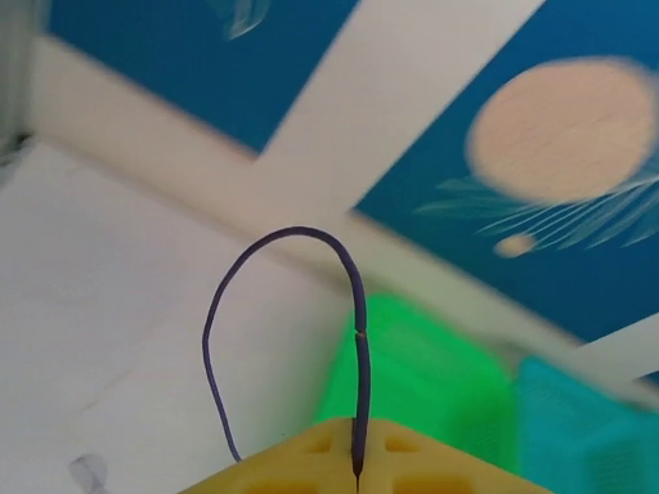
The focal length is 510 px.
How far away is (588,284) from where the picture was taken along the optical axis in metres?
0.63

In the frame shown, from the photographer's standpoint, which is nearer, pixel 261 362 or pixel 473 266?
pixel 261 362

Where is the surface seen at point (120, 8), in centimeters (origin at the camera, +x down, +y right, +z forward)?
(-22.6, -19.8, 49.0)

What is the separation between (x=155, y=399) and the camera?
1.702ft

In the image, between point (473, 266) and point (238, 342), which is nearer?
point (238, 342)

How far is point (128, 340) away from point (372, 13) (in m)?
0.40

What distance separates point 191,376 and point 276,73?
32.8 centimetres

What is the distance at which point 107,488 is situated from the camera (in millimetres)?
458

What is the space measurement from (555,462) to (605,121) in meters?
0.53

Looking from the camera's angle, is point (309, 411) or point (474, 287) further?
point (474, 287)

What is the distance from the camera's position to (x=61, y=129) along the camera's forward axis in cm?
61.5

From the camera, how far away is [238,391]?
566 mm

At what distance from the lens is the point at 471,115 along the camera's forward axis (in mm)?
494

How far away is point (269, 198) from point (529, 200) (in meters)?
0.31

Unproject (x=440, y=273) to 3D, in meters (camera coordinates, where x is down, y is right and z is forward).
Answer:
(0.035, 0.149, 0.671)

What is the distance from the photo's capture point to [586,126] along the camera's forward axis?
0.48 metres

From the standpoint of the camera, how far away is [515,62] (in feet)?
1.47
